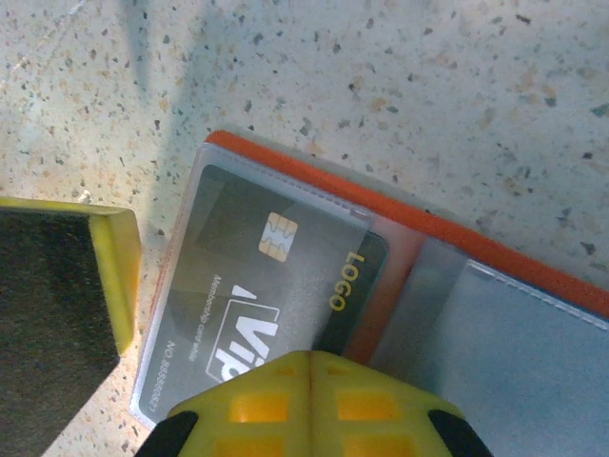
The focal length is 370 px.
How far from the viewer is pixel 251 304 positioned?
10.3 centimetres

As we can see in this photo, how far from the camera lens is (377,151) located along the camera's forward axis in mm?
91

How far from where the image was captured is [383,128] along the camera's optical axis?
9.0 centimetres

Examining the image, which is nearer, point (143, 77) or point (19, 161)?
point (143, 77)

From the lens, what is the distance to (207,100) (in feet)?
0.368

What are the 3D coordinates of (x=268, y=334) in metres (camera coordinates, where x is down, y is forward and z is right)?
(0.028, 0.102, -0.010)

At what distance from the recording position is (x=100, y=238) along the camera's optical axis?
0.248ft

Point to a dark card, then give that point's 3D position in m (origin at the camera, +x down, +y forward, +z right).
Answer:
[276,277], at (0.012, 0.099, -0.008)

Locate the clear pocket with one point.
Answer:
(200, 190)

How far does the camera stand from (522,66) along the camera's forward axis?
7.6 cm

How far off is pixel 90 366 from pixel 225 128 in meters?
0.071

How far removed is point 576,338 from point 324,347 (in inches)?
2.13

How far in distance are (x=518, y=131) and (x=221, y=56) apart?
3.23 inches

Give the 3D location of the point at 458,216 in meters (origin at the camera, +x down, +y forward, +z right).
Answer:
(-0.004, 0.084, 0.034)

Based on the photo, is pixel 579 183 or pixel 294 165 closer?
pixel 579 183

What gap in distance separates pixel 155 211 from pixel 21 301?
6.5 cm

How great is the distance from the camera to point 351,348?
92 millimetres

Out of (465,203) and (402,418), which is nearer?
(402,418)

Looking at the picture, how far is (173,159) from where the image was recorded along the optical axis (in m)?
0.120
